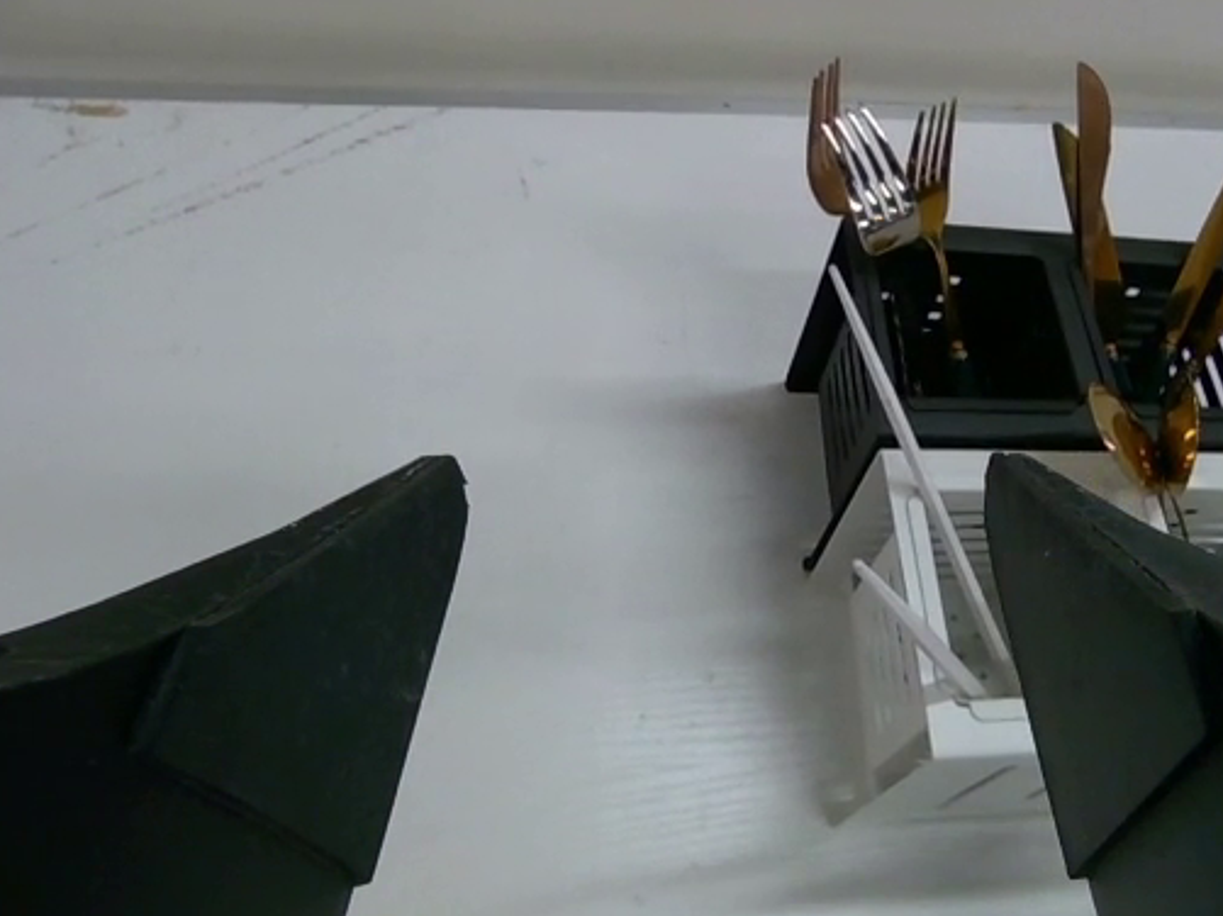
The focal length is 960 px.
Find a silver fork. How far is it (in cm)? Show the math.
Location: (885, 213)
Edges: (851, 110), (898, 248)
Apparent span = sqrt((898 - 851)^2 + (248 - 110)^2) = 146 px
True span: about 5.7 cm
Depth = focal length * true span / apparent span = 960 * 5.7 / 146 = 37.5 cm
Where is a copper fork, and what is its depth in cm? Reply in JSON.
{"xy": [929, 164], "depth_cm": 37.7}
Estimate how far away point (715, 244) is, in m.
0.552
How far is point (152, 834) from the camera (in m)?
0.073
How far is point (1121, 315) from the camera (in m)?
0.422
